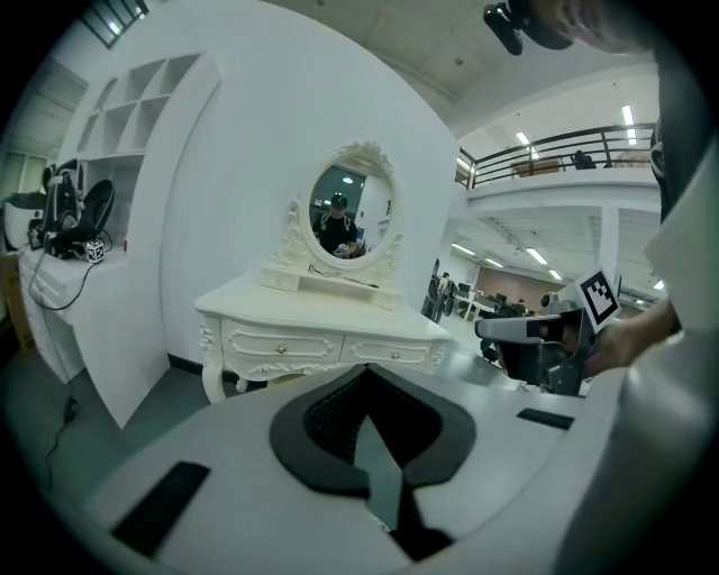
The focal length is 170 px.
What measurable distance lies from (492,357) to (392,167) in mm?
2764

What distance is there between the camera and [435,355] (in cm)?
71.0

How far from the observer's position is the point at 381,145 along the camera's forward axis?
78.7 cm

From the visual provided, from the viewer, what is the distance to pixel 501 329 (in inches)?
6.10

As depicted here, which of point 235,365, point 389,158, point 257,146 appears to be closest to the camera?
point 235,365

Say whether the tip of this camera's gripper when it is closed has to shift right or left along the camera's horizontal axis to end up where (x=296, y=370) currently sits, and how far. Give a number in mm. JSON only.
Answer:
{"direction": "left", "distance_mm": 234}

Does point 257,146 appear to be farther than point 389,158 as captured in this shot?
No

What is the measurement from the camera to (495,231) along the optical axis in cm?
312.2

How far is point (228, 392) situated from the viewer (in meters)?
0.784

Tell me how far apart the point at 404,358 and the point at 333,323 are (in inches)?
12.80

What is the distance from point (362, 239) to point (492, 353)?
2550 mm

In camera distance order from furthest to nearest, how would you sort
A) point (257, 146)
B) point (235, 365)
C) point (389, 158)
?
1. point (389, 158)
2. point (257, 146)
3. point (235, 365)

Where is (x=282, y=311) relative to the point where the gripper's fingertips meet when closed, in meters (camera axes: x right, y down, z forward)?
(-0.268, 0.034, 0.417)

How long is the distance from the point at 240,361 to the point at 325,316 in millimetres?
322

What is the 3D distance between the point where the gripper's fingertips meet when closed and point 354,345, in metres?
0.500

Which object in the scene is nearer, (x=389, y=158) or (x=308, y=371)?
(x=308, y=371)

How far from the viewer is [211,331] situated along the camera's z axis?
418 mm

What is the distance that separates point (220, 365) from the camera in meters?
0.452

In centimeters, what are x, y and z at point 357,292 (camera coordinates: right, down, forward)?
(-1.8, 3.7, 85.7)

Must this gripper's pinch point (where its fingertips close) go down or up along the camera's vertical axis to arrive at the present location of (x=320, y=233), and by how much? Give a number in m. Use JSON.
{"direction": "up", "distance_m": 0.324}

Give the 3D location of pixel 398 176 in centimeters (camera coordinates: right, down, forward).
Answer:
(21.0, -61.8, 85.7)

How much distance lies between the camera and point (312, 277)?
2.519ft

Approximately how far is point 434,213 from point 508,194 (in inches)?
90.47

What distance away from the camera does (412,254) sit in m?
1.012

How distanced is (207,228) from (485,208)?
3.576 m

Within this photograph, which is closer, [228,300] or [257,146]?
[228,300]

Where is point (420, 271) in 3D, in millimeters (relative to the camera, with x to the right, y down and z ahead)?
(386, -92, 1066)
